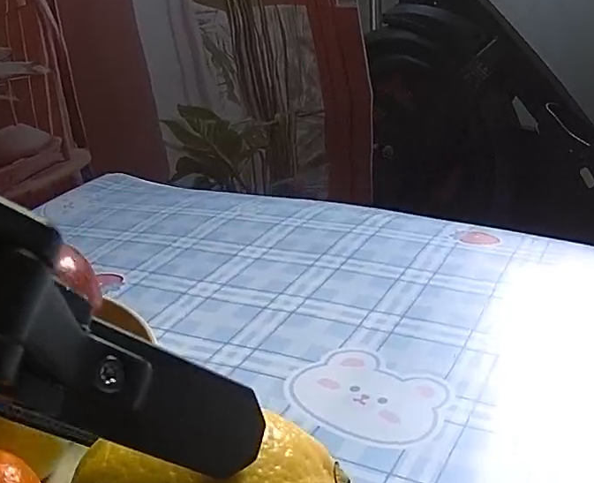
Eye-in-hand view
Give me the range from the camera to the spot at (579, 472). 21.3 cm, roughly.
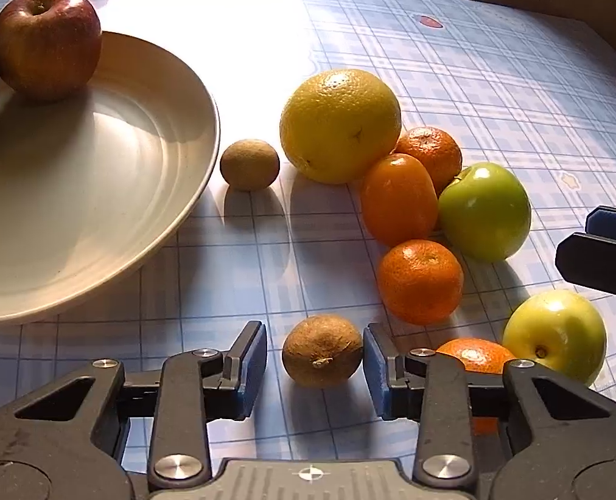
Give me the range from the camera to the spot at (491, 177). 18.6 cm, roughly.
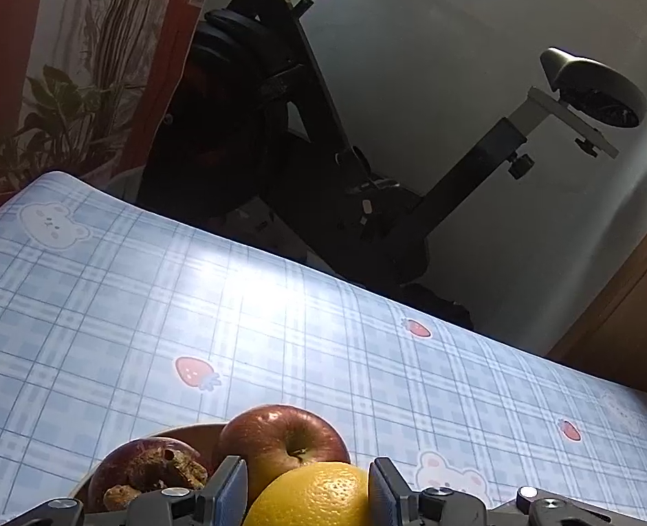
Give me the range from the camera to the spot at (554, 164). 102.1 cm, roughly.
